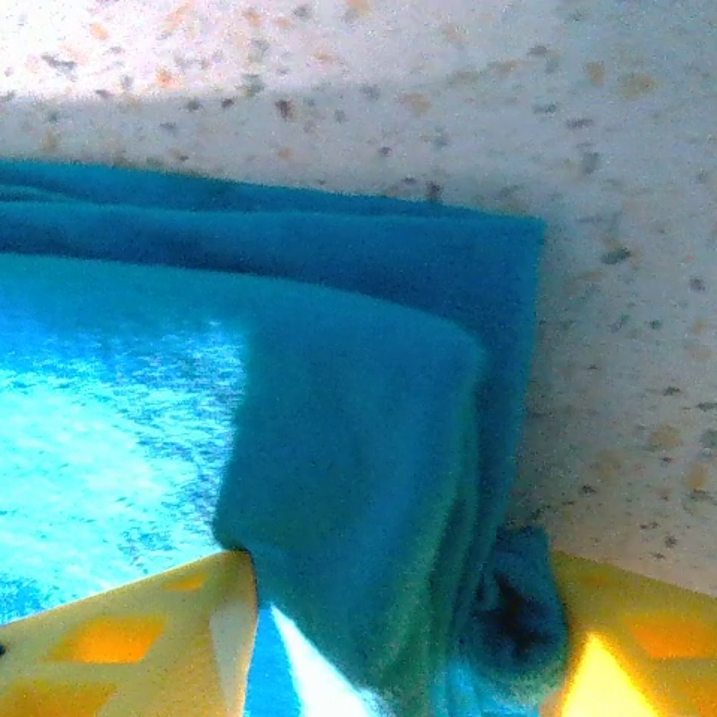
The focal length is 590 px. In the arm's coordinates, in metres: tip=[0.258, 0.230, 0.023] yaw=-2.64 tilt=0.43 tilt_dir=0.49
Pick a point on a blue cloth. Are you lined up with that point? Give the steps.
Blue cloth: pixel (378, 317)
Going straight down, the gripper lands at: (387, 581)
Gap right in the image ≈ -0.002 m
Gap up in the image ≈ 0.044 m
Image right, in the arm's axes = (cos(yaw), sin(yaw)) = (cos(-2.64), sin(-2.64)) = (-0.877, -0.481)
Image up, in the arm's axes = (-sin(yaw), cos(yaw)) = (0.481, -0.877)
Move = gap right × image right + gap up × image up = -0.002 × (-0.877, -0.481) + 0.044 × (0.481, -0.877) = (0.023, -0.038) m
New position = tip + move = (0.258, 0.230) + (0.023, -0.038) = (0.281, 0.192) m
Distance to move = √(0.023² + (-0.038)²) = 0.044 m
Lined up (within 0.02 m)? 0.044 ≥ 0.02, so no
